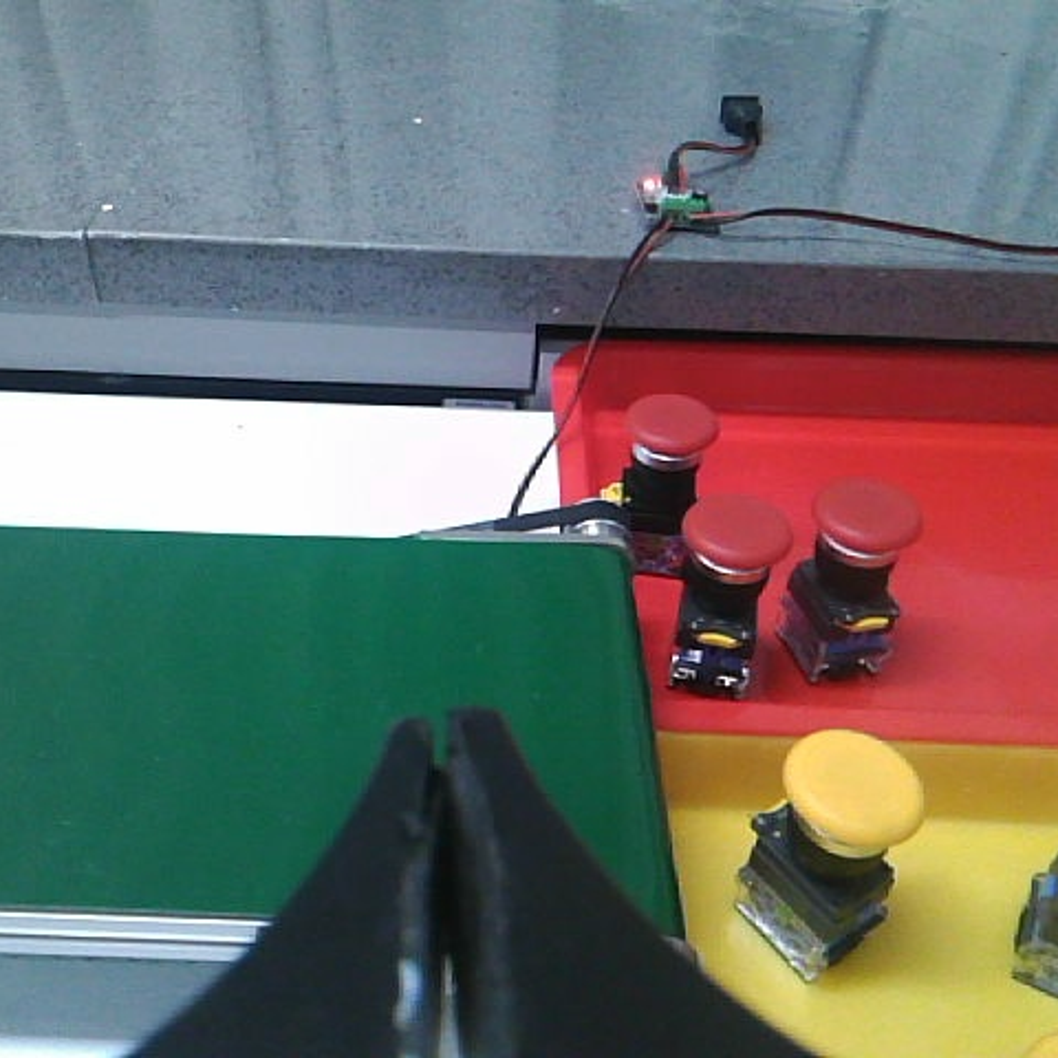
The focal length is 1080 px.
The red button at (741, 534) has a depth from the camera of 38 cm.
The red tray at (1017, 446) has a depth from the camera of 55 cm.
The yellow tray at (929, 990) has a depth from the camera of 34 cm.
For the red button at (741, 534), the width is 4 cm.
Measured point to point, the red tray at (1017, 446) and the red button at (741, 534) are 25 cm apart.
